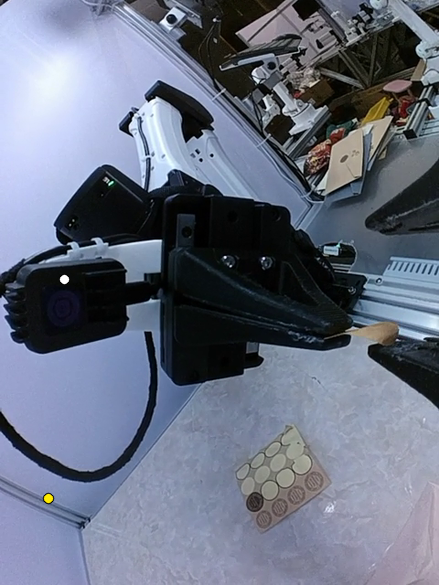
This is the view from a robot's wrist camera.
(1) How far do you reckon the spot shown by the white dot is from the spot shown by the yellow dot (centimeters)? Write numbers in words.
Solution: eighty centimetres
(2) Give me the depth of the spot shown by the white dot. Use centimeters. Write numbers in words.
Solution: twelve centimetres
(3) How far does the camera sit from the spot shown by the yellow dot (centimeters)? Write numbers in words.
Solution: sixty-one centimetres
